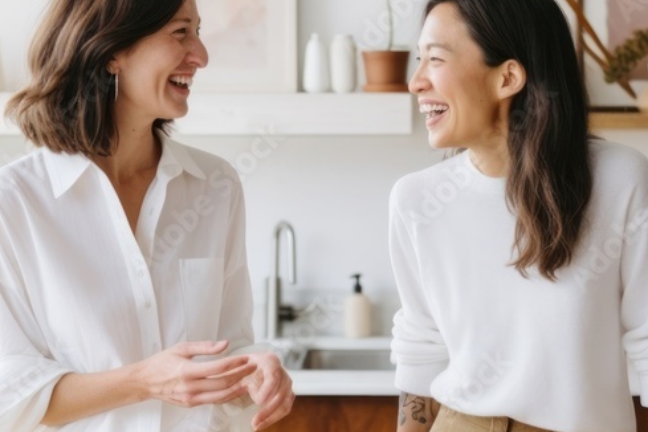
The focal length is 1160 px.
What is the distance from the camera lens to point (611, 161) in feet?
5.84

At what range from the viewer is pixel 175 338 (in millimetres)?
1770

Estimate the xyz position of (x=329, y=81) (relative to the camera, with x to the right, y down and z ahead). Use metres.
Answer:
(0.02, -0.40, 3.48)

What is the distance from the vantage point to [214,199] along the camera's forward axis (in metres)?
1.87

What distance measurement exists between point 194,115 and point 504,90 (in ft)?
5.33

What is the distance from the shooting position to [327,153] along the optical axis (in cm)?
361

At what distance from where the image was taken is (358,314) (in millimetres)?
3477

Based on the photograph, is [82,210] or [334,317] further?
[334,317]

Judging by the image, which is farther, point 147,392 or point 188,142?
point 188,142

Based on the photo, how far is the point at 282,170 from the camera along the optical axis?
11.8 ft

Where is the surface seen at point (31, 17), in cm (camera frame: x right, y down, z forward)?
(-90, -61, 356)

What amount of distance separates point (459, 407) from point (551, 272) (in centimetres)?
25

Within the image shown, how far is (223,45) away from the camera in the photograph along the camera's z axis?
3.51m

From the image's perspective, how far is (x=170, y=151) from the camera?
73.4 inches

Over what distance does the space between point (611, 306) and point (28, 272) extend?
869mm

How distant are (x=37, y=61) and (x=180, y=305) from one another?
1.46ft

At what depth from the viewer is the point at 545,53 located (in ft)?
5.97

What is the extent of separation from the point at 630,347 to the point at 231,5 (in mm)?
2069

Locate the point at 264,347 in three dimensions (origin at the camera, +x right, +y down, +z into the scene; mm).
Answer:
(-94, 208, 1838)

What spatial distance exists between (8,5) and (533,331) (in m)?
2.39

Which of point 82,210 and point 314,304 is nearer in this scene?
point 82,210
